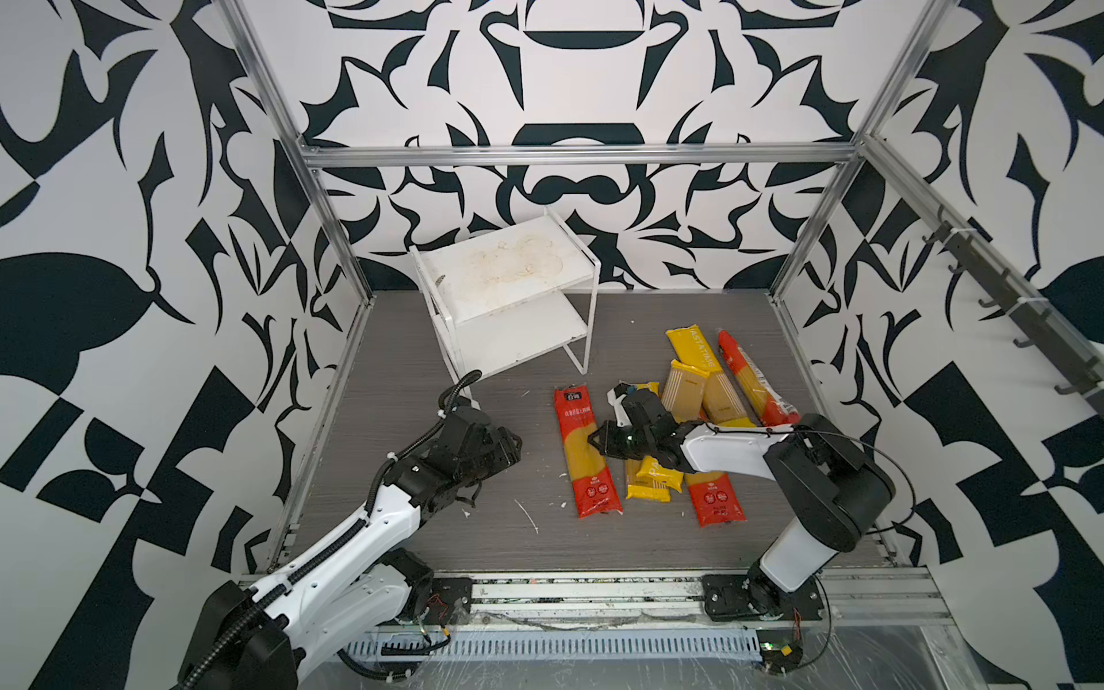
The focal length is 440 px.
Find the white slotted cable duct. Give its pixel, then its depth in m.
(511, 642), 0.721 m
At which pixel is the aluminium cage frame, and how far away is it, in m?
(1071, 337), 0.560 m
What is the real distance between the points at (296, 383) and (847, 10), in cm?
130.2
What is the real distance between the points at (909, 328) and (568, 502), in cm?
74.2
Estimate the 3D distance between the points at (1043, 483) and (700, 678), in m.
0.564
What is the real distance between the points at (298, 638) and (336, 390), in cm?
75.9
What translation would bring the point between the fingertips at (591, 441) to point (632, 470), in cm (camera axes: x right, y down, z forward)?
7.8, 4.7, -4.8
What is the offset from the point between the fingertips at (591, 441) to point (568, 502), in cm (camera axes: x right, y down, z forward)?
-5.3, 10.5, -6.8
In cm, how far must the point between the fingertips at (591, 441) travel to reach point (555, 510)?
16.0
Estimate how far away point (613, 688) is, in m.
0.680
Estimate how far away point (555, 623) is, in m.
0.741
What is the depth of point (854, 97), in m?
0.893
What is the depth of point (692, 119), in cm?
92.4
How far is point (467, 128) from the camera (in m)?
0.926
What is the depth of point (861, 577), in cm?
78.8
